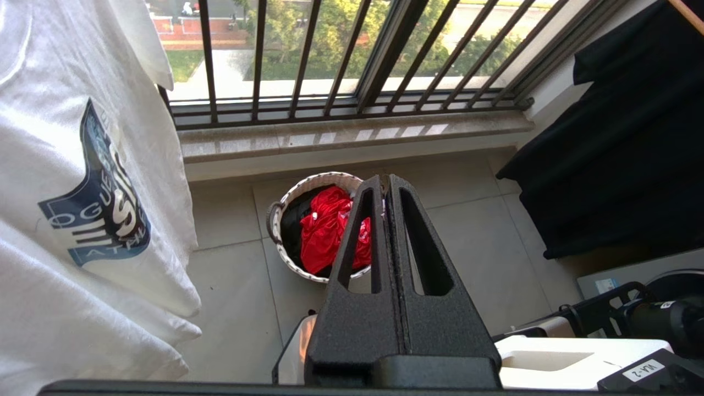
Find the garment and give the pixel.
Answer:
(82, 164)

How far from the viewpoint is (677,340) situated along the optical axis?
50.0 cm

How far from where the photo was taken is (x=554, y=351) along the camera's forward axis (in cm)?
39.5

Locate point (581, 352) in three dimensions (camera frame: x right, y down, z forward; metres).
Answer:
(0.232, 0.152, 0.361)

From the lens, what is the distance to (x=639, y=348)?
1.060 ft

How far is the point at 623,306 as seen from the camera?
1.934 feet

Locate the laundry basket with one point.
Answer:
(308,184)

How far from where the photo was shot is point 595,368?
1.018 feet

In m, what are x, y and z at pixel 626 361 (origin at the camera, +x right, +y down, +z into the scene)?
(0.235, 0.136, 0.305)

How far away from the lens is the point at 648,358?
0.988 ft

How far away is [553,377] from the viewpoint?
0.33 metres

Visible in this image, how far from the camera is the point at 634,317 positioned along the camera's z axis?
56.4cm
